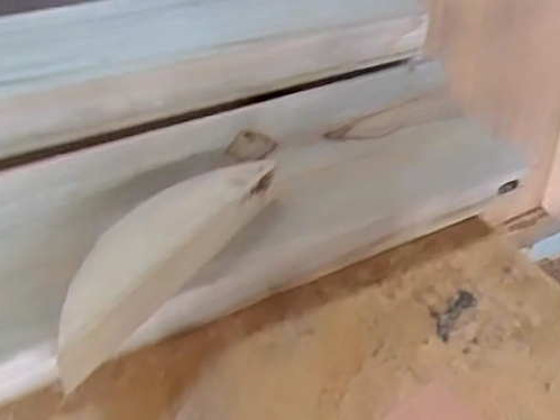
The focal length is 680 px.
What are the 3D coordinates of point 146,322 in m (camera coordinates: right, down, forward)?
(-0.103, 0.087, 0.530)

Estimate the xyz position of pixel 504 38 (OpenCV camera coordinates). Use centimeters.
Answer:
(45.5, -34.7, 137.7)

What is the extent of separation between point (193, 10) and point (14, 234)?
0.325 m

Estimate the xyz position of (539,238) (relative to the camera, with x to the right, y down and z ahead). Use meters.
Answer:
(0.638, 0.070, 1.670)

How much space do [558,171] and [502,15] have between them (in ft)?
1.569

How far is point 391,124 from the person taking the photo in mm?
739

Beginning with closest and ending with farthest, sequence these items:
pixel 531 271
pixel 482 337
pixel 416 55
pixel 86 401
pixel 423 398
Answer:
1. pixel 423 398
2. pixel 86 401
3. pixel 482 337
4. pixel 531 271
5. pixel 416 55

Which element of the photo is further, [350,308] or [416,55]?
[416,55]

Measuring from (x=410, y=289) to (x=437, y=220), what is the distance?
0.092 meters

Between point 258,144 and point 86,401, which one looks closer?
point 86,401

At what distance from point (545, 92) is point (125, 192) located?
1.133m

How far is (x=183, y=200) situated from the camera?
0.574 meters

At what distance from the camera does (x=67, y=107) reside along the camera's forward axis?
0.643 meters

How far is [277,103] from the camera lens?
70.2 centimetres

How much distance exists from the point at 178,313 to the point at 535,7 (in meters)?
1.141

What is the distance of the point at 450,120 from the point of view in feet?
2.492

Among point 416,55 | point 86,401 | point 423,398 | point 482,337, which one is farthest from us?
point 416,55

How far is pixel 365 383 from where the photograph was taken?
1.755ft

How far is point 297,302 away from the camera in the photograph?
60.6 centimetres

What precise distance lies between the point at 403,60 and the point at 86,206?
40.2 centimetres

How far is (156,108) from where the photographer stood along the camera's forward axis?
68.7 centimetres

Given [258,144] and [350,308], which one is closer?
[350,308]

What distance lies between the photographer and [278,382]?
1.769 feet
